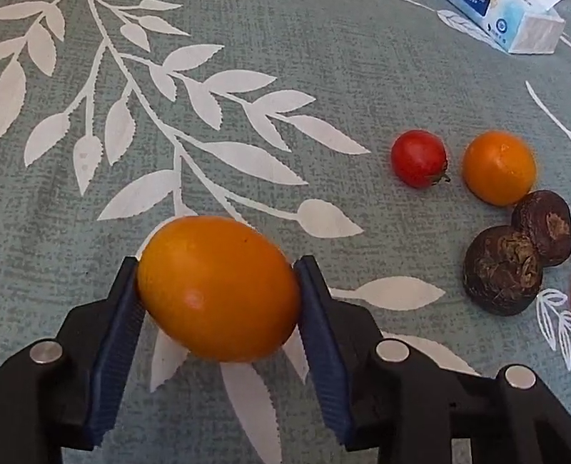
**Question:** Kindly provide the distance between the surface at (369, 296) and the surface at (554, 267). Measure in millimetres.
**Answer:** It's about 119 millimetres.

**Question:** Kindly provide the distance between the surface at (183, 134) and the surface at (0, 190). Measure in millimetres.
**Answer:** It's about 85 millimetres.

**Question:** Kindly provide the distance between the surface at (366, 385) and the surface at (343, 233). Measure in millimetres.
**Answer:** It's about 111 millimetres.

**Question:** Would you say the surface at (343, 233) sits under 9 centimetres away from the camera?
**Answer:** nope

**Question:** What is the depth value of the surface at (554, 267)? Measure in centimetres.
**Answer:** It's about 20.7 centimetres away.

